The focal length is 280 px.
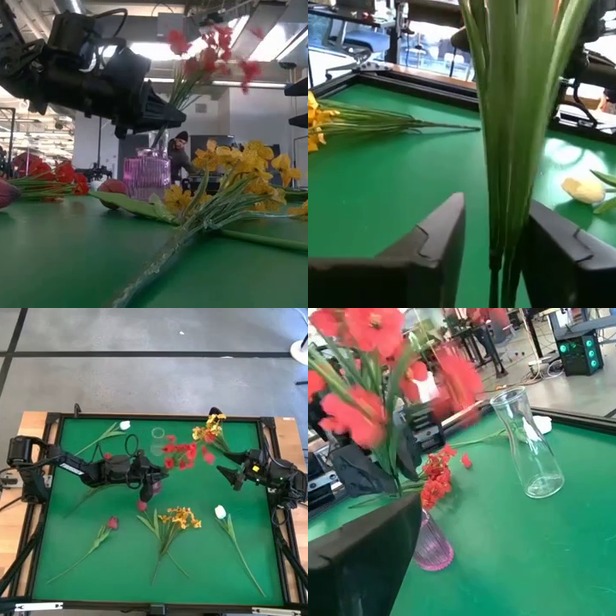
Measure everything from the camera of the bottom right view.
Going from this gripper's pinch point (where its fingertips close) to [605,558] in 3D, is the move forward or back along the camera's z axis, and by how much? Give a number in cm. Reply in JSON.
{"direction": "forward", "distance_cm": 13.6}

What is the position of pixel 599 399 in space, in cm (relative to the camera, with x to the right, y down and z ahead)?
(126.2, -57.6, 239.6)

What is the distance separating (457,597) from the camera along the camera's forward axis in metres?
0.29

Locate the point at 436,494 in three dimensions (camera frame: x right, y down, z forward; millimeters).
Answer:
(-39, 52, 464)

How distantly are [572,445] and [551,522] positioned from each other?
171 mm

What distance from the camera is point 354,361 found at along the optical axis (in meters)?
0.21

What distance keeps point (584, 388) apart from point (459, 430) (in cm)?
247.6

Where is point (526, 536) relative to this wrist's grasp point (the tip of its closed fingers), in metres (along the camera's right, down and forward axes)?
(0.052, 0.068, 0.207)

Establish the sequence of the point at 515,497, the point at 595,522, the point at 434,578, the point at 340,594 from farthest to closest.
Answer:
the point at 515,497, the point at 434,578, the point at 595,522, the point at 340,594

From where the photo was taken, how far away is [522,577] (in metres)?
0.27

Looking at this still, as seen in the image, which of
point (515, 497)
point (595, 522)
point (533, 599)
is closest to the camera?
point (533, 599)

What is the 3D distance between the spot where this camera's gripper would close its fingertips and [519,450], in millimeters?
242

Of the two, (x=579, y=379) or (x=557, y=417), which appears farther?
(x=579, y=379)

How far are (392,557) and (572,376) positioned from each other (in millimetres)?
3572

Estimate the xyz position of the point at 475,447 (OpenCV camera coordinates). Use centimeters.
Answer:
(3.1, -3.1, 60.7)

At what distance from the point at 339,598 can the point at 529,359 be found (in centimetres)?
496.8

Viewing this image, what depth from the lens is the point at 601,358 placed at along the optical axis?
2.98m

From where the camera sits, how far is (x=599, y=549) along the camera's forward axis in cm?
25.4

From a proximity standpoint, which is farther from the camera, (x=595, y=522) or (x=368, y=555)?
(x=595, y=522)

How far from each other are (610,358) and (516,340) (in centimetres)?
218.3

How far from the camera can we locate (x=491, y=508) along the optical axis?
1.288 feet

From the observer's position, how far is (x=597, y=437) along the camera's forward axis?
0.42 metres

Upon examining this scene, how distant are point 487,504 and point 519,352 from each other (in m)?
5.20

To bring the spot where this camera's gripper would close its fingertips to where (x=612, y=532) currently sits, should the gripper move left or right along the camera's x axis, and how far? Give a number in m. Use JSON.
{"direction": "right", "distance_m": 0.128}

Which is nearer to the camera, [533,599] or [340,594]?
[340,594]

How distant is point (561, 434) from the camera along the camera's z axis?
48.3 cm

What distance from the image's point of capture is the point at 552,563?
0.877 feet
